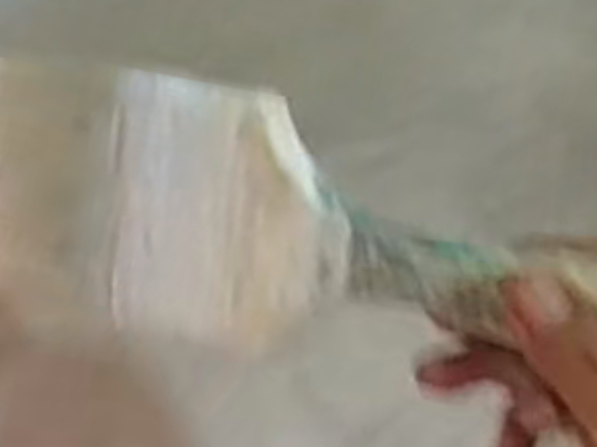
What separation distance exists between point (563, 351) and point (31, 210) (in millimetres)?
151

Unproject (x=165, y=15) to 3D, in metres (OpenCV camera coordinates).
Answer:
(-0.043, -0.067, 0.441)

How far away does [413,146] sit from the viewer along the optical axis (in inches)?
20.52

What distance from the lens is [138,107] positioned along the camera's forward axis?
35.6cm

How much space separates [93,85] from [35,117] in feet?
0.07

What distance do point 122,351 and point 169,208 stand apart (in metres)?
0.14

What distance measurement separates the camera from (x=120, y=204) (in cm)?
36.8

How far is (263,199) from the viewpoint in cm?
35.2

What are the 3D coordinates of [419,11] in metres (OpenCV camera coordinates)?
(0.044, -0.078, 0.493)

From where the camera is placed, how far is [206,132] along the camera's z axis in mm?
352

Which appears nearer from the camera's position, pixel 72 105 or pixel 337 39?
pixel 72 105

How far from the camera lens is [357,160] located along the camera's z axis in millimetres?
505

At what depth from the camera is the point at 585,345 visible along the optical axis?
319 millimetres

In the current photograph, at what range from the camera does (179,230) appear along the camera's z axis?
364 mm

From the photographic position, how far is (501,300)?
0.34m

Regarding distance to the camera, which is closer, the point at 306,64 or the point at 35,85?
the point at 35,85

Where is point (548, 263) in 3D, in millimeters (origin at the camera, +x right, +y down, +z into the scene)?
(63, 10, 335)

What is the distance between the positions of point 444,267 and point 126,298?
9.0 centimetres

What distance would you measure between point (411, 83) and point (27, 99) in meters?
0.18

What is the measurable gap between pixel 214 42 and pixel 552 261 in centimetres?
16.4

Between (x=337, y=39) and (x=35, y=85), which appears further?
(x=337, y=39)
